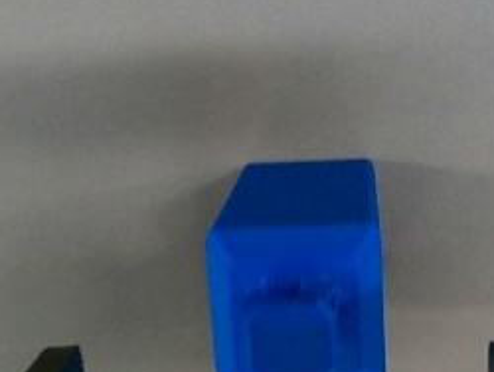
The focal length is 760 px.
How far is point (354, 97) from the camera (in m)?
0.260
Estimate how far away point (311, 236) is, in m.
0.193
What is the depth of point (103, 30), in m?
0.257
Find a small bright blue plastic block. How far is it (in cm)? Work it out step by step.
Pixel: (295, 252)
Edges: (210, 278), (382, 272)
Span in the image = sqrt((382 - 210)^2 + (278 - 272)^2) = 172 px
Actual span: about 4.4 cm
Distance = focal length * actual span / span in the image = 760 * 4.4 / 172 = 19.4 cm
